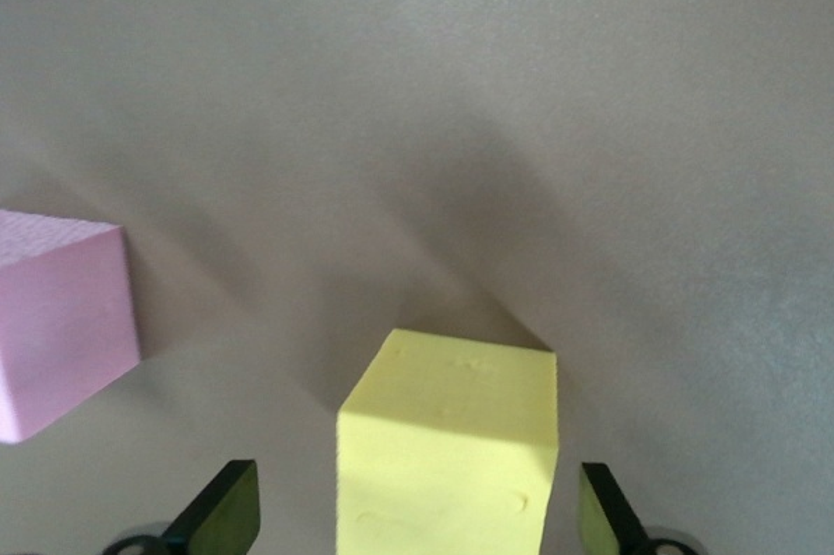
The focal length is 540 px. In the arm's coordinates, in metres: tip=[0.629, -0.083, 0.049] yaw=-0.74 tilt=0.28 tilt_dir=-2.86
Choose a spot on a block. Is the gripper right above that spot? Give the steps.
Block: pixel (445, 460)
Going straight down, the gripper lands at: (418, 492)
Gap right in the picture ≈ 0.010 m
Gap up in the picture ≈ 0.017 m
Picture right, in the arm's axes = (cos(yaw), sin(yaw)) = (cos(-0.74), sin(-0.74)) = (0.738, -0.674)
Picture up, in the arm's axes = (-sin(yaw), cos(yaw)) = (0.674, 0.738)
Move = gap right · picture right + gap up · picture up = 0.010 · (0.738, -0.674) + 0.017 · (0.674, 0.738) = (0.019, 0.006) m
New position = tip + move = (0.629, -0.083) + (0.019, 0.006) = (0.648, -0.077) m
Length of the move = √(0.019² + 0.006²) = 0.01992 m
Lined up (within 0.02 m)? 0.01992 < 0.02, so yes
